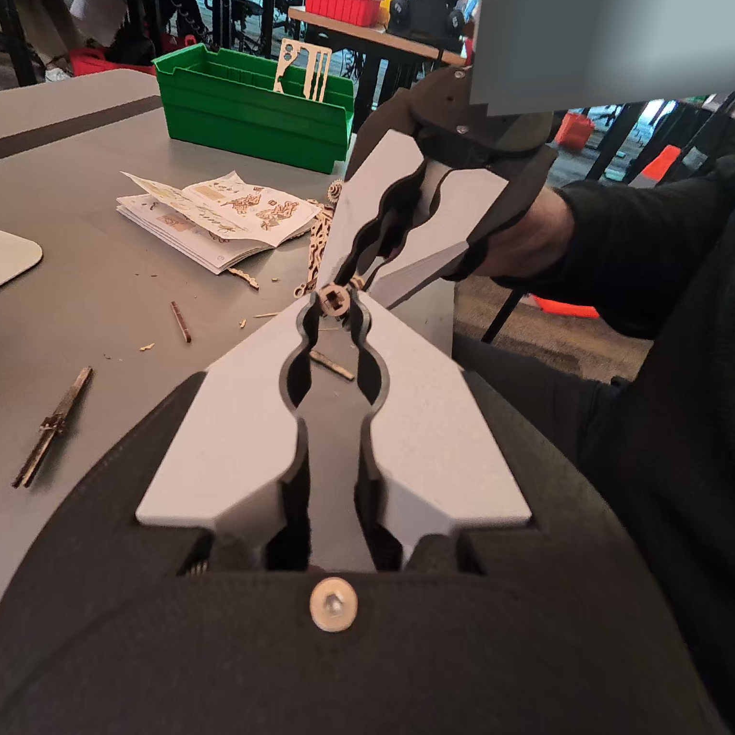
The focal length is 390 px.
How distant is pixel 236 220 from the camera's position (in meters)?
0.436

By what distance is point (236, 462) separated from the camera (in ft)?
0.236

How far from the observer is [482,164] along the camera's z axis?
0.187 metres

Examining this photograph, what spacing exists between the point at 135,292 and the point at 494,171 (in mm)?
309

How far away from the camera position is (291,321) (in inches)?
4.37

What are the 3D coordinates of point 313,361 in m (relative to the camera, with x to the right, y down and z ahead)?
(-0.049, -0.007, 0.331)

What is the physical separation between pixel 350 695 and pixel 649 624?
41mm

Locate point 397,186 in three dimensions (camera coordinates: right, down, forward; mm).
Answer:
(13, -86, 177)

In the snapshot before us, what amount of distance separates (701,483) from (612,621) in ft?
0.732

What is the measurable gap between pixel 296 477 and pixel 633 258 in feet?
1.062

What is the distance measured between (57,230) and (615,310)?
0.529m

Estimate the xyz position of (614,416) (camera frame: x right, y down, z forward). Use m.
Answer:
(0.179, 0.033, 0.306)

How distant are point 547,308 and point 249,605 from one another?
197.0cm

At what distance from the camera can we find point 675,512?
0.238 meters

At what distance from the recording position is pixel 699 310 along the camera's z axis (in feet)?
0.832

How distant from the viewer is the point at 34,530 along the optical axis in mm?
200

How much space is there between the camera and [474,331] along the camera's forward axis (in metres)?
1.588

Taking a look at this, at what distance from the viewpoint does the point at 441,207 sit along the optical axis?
0.562 ft
